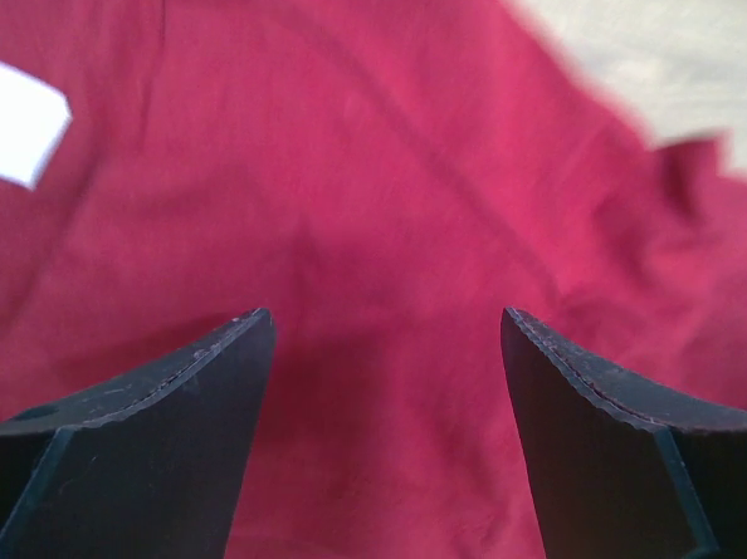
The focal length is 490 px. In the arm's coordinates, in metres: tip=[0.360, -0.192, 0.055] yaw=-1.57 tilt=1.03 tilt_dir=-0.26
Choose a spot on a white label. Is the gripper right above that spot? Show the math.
White label: pixel (34, 112)
Going straight down, the gripper lands at: (356, 316)
Error right in the picture ≈ -0.100 m
Error up in the picture ≈ 0.061 m
Picture right, in the arm's axes = (cos(yaw), sin(yaw)) = (cos(-1.57), sin(-1.57)) = (0.001, -1.000)
Picture up, in the arm's axes = (-sin(yaw), cos(yaw)) = (1.000, 0.001)
Move = error right × picture right + error up × picture up = -0.100 × (0.001, -1.000) + 0.061 × (1.000, 0.001) = (0.061, 0.100) m
Goal = tip + move = (0.360, -0.192) + (0.061, 0.100) = (0.421, -0.092) m
Distance to move = √(0.061² + 0.100²) = 0.117 m
Lined up (within 0.02 m)? 0.117 ≥ 0.02, so no
